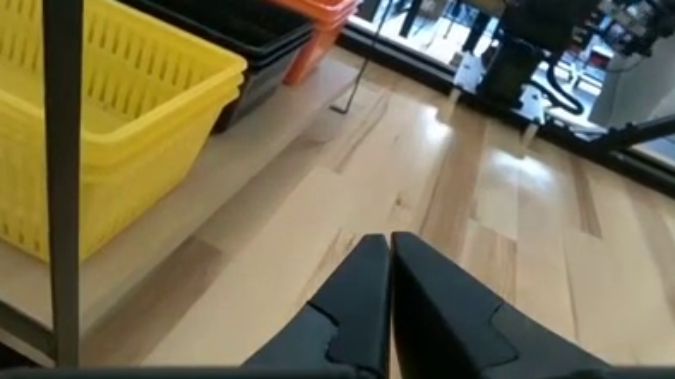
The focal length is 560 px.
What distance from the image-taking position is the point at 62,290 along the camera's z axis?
0.178m

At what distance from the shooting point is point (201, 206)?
12.63 inches

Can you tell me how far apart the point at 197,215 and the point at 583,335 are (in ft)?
0.897

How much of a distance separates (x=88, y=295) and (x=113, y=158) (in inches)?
3.43

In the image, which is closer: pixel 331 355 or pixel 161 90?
pixel 331 355

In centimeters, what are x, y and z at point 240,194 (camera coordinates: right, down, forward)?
(-6.7, 0.3, 38.4)

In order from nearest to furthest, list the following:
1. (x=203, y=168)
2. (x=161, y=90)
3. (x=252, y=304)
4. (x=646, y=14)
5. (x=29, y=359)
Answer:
(x=29, y=359) < (x=161, y=90) < (x=252, y=304) < (x=203, y=168) < (x=646, y=14)

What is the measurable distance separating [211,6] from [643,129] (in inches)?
22.74

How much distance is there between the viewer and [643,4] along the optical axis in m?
0.530

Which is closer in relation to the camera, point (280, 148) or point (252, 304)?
point (252, 304)

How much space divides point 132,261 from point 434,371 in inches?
8.62

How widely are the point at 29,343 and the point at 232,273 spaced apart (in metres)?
0.123

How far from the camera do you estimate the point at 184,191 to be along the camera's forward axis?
1.040ft

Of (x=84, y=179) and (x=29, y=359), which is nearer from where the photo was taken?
(x=84, y=179)

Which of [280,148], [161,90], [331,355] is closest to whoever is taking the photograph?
[331,355]

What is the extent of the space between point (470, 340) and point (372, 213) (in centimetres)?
35.9

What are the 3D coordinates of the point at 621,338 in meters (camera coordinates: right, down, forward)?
(0.203, 0.106, 0.401)

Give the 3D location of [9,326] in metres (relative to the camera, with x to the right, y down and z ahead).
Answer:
(-0.124, 0.052, 0.210)

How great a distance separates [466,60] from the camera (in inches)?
30.97

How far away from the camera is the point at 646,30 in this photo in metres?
0.532

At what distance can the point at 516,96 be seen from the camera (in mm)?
725

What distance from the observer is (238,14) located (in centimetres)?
38.6

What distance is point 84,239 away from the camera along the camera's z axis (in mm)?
217
